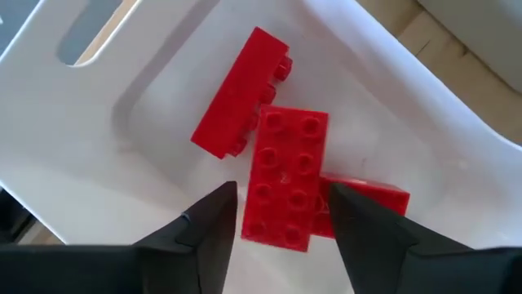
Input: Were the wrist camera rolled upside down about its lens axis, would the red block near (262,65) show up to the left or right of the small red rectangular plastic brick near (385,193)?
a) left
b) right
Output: b) right
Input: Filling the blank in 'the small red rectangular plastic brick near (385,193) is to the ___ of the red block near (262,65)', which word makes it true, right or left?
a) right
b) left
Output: a) right
